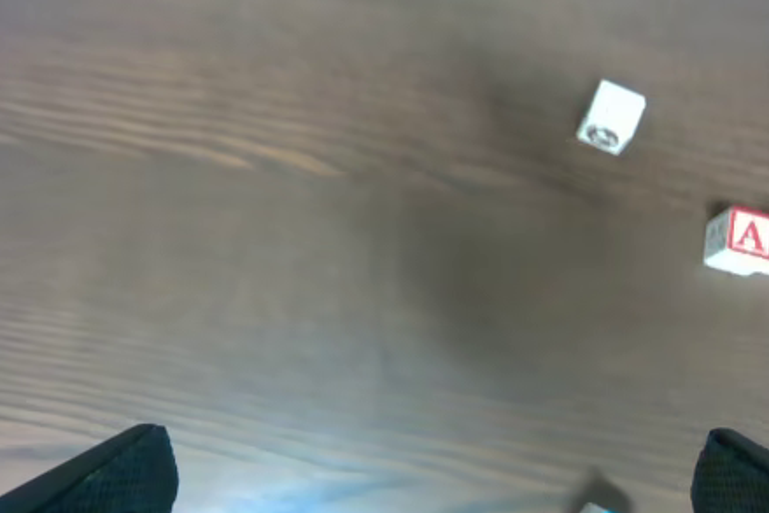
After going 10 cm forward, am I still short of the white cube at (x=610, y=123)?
Yes
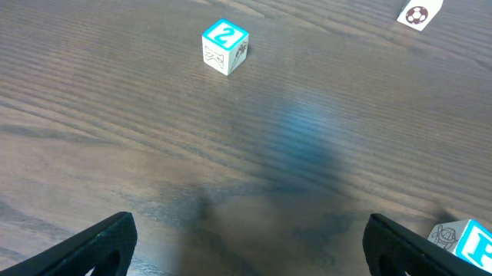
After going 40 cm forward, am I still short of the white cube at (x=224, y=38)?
No
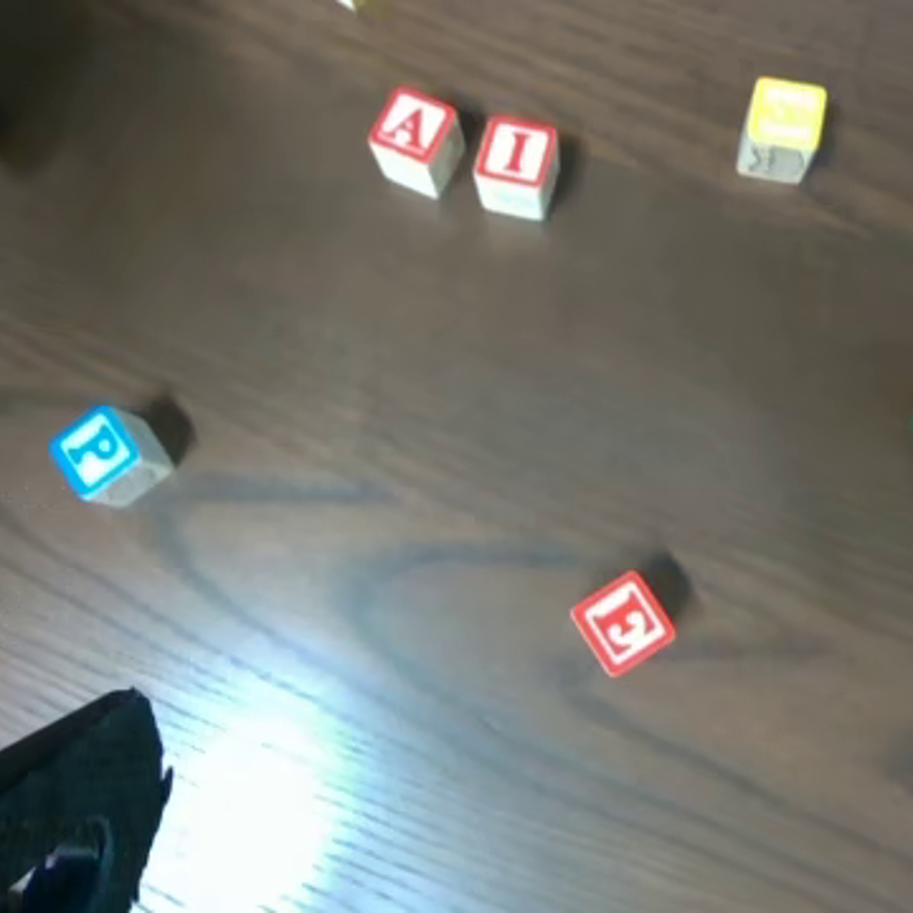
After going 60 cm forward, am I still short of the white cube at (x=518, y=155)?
No
